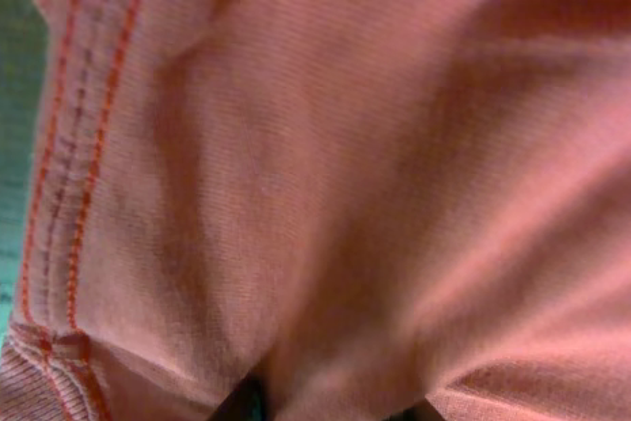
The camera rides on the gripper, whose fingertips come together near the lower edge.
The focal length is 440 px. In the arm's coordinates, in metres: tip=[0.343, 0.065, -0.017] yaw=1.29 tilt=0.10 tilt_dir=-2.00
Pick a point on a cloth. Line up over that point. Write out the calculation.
Cloth: pixel (403, 203)
Spot straight below the gripper: (323, 401)
Gap right in the picture ≈ 0.013 m
Gap up in the picture ≈ 0.044 m
Picture right, in the arm's axes = (cos(yaw), sin(yaw)) = (cos(1.29), sin(1.29)) = (0.277, 0.961)
Picture up, in the arm's axes = (-sin(yaw), cos(yaw)) = (-0.961, 0.277)
Move = gap right × picture right + gap up × picture up = 0.013 × (0.277, 0.961) + 0.044 × (-0.961, 0.277) = (-0.039, 0.025) m
New position = tip + move = (0.343, 0.065) + (-0.039, 0.025) = (0.304, 0.090) m
Distance to move = √((-0.039)² + 0.025²) = 0.046 m
Lined up already (within 0.02 m)? 0.046 ≥ 0.02, so no
